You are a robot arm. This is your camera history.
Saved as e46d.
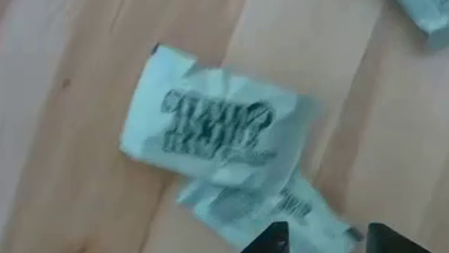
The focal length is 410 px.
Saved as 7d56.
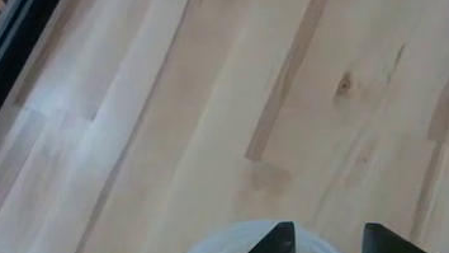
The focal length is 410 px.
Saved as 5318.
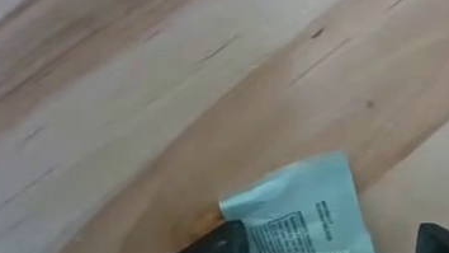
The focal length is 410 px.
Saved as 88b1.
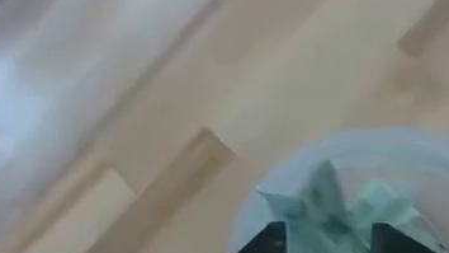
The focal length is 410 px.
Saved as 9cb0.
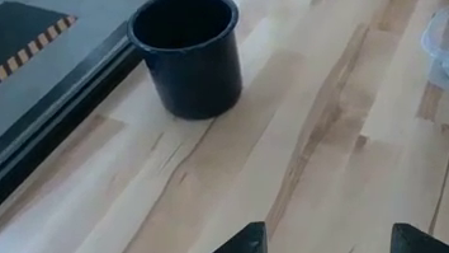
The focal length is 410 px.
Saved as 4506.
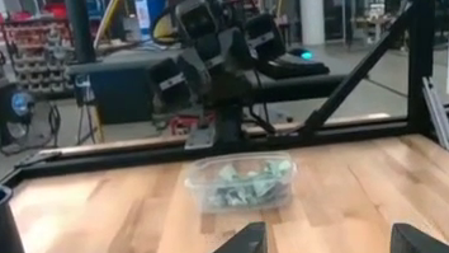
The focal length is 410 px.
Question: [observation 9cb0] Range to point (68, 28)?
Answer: Roughly 2.289 metres.

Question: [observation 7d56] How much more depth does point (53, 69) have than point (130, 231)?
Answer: Roughly 0.086 metres.

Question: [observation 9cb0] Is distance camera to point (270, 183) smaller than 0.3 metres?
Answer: Nope.

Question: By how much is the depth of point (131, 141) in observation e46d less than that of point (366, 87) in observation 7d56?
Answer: 0.132 metres.

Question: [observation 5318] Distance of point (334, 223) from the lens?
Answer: Roughly 0.096 metres.

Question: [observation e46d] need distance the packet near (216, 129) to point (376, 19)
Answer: Roughly 0.066 metres.

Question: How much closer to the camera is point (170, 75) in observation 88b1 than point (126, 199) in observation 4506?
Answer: 0.232 metres.

